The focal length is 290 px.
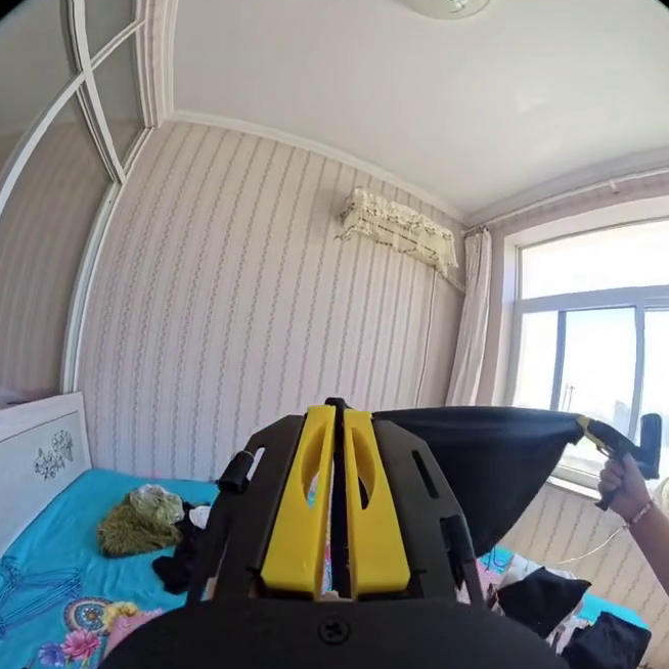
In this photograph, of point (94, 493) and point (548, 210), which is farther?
point (548, 210)

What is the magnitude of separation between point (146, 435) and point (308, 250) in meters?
1.66

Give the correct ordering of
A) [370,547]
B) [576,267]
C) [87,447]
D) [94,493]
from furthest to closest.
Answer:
1. [576,267]
2. [87,447]
3. [94,493]
4. [370,547]

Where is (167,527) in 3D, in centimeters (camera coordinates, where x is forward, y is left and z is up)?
(91.4, 74.0, -77.3)

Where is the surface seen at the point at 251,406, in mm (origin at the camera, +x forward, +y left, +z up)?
(1833, 563, -464)

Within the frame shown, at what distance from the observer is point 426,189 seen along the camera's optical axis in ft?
8.40

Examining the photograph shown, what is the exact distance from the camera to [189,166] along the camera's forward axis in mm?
1761

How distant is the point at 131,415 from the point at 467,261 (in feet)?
9.97

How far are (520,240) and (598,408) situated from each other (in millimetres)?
1659

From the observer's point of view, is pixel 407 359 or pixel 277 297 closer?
pixel 277 297

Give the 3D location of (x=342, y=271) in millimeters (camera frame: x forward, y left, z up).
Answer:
(2161, -55, 473)

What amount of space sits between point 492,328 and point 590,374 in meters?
0.90

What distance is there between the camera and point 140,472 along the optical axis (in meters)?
1.47

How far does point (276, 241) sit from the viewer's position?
197.7cm

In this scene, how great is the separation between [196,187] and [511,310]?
8.728ft

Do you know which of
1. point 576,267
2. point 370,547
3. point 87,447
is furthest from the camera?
point 576,267

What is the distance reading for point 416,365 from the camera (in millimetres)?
2379

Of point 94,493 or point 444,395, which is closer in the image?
point 94,493

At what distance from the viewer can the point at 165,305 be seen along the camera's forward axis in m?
1.66

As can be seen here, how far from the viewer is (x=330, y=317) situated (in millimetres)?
2106

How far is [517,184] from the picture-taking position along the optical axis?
2.13m

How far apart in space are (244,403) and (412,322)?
1483mm

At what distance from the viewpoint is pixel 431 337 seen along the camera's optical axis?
2449 millimetres
